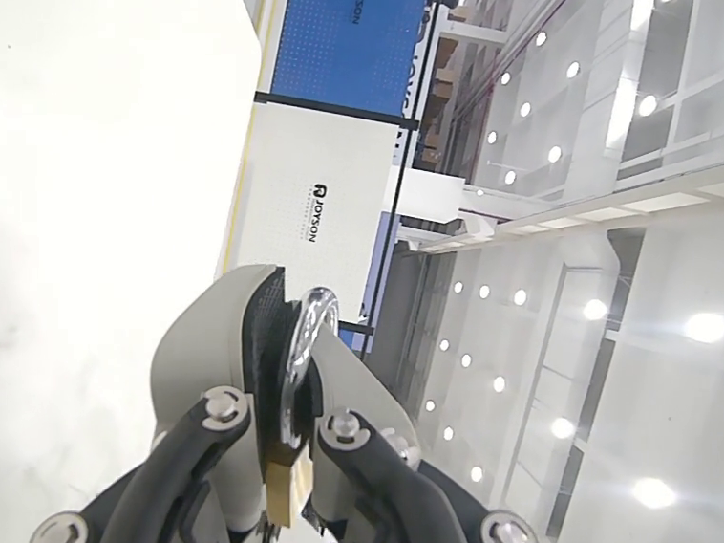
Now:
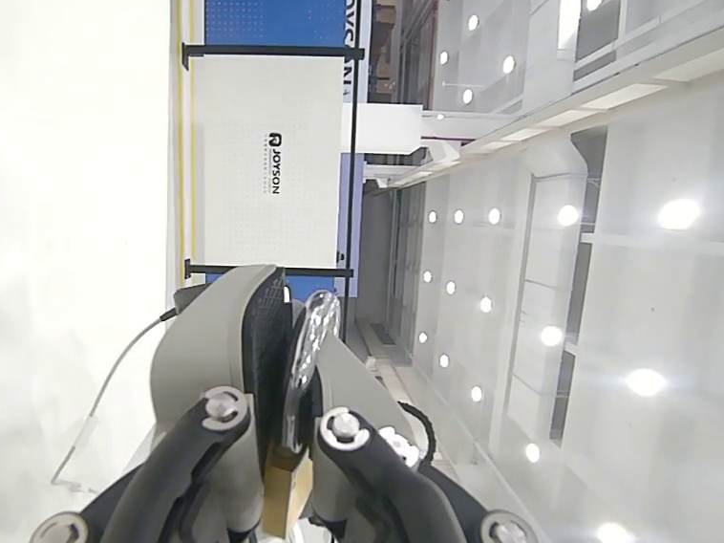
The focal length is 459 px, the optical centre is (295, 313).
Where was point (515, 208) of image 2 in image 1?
[542, 293]
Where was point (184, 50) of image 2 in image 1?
[255, 95]
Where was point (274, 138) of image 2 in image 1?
[319, 189]
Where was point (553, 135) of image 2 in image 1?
[590, 228]
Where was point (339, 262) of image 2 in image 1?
[361, 318]
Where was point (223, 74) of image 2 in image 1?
[282, 122]
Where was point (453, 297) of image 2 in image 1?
[467, 371]
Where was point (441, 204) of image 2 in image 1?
[469, 276]
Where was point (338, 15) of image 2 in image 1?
[399, 85]
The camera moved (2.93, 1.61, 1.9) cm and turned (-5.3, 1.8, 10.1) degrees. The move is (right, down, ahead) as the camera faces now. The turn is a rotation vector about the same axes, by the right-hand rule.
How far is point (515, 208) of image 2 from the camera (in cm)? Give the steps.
Match in image 1: (542, 293)
Lens distortion: small
With the camera's turn undone = (542, 293) rotated by (5.3, -1.8, -10.1) degrees = (516, 209)
Shift in x = 516 - 515 = 1 px, too small to triangulate
Estimated depth ≈ 553.9 cm
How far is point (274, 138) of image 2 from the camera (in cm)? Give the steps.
Match in image 1: (319, 189)
Lens distortion: small
With the camera's turn undone = (319, 189) rotated by (5.3, -1.8, -10.1) degrees = (279, 141)
Shift in x = 279 - 274 = 5 px, too small to triangulate
Estimated depth ≈ 279.7 cm
